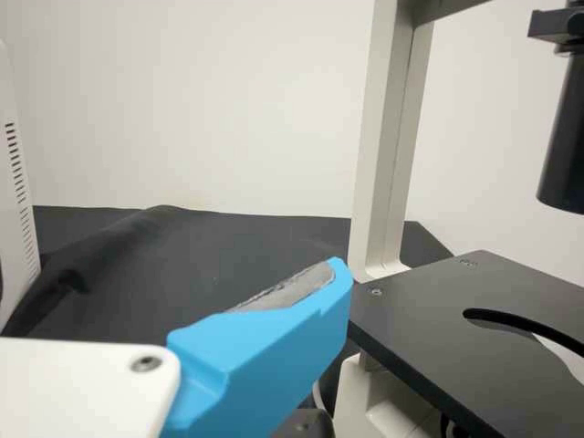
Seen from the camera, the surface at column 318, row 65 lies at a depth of 992 millimetres.
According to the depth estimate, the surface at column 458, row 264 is 329 millimetres from the camera.
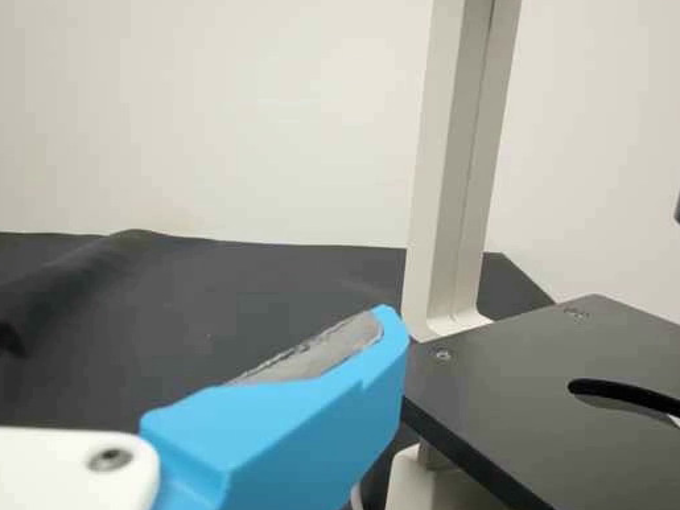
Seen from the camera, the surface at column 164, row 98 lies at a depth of 1024 millimetres.
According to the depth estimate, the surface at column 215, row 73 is 1008 millimetres from the camera.
